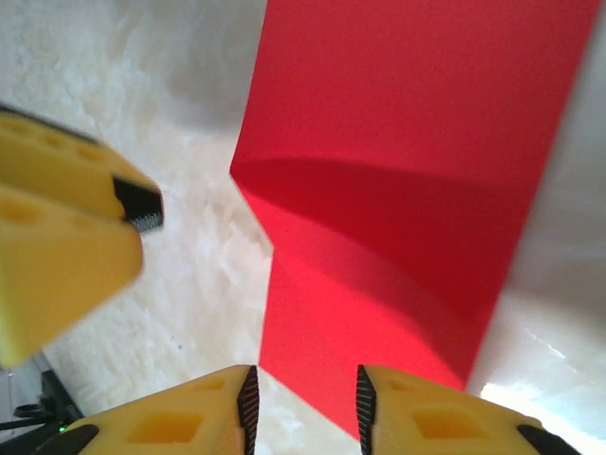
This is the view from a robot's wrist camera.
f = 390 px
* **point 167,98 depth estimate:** 227 mm
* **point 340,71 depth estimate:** 146 mm
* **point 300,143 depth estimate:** 163 mm
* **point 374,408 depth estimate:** 78 mm
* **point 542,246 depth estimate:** 108 mm
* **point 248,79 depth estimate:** 180 mm
